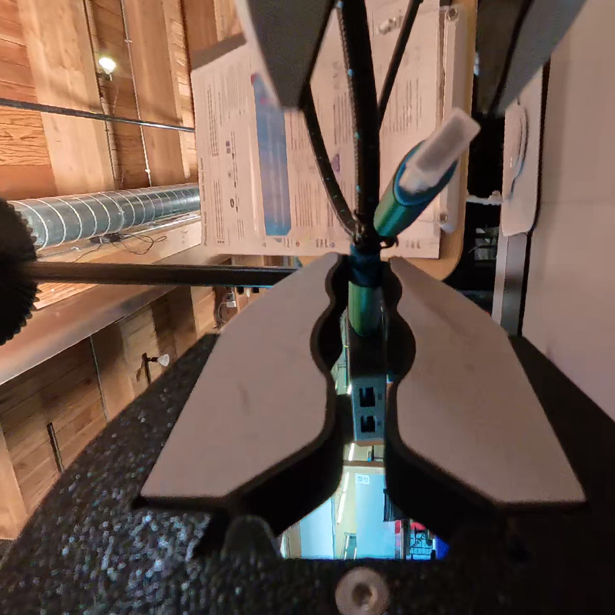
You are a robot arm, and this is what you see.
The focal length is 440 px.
measured depth of the free green plug at (420, 180):
9 cm
the surface at (244, 554) depth value:
6 cm
front-most of the surface at (311, 389), the switch at (367, 394):
The surface at (311, 389)
depth at the surface at (27, 339):
220 cm
the surface at (101, 316) distance from lens:
273 cm
more remote of the surface at (465, 63) and the surface at (148, 214):
The surface at (148, 214)
the surface at (326, 221) depth (from camera):
55 cm
